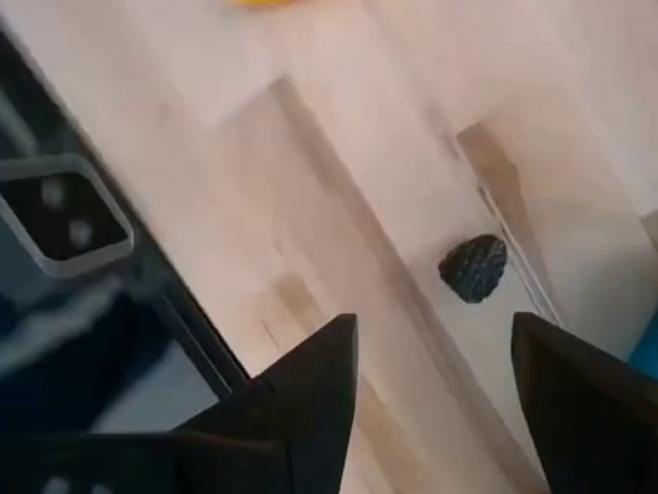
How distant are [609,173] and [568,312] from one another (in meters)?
0.057

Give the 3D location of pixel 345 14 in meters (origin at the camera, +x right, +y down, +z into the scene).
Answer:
(0.007, -0.087, 0.180)

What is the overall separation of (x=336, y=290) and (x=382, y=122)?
7.4cm

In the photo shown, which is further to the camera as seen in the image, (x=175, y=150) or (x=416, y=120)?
(x=175, y=150)

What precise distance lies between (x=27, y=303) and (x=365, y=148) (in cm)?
13.8

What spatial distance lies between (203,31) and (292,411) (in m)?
0.177

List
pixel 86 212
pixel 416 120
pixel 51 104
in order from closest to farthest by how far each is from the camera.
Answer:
pixel 416 120 → pixel 86 212 → pixel 51 104

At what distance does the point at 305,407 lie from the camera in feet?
0.217

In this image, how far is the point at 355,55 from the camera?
182 mm

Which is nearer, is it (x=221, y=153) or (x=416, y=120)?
(x=416, y=120)

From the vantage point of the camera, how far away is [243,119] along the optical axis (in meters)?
0.202

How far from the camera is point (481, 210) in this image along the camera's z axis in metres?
0.182

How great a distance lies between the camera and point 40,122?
8.97 inches

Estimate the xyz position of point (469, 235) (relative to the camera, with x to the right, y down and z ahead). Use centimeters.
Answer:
(5.6, -0.4, 18.5)

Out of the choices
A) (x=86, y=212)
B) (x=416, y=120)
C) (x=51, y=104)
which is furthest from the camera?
(x=51, y=104)

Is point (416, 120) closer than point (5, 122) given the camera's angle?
Yes

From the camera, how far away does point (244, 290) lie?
0.223 m

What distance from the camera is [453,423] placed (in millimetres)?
208

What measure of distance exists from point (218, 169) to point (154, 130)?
3.2cm

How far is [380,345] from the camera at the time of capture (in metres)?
0.209

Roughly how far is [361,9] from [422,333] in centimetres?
13.1

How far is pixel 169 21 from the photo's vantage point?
0.661 ft

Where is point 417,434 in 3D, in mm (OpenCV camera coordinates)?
(41, 86, 215)
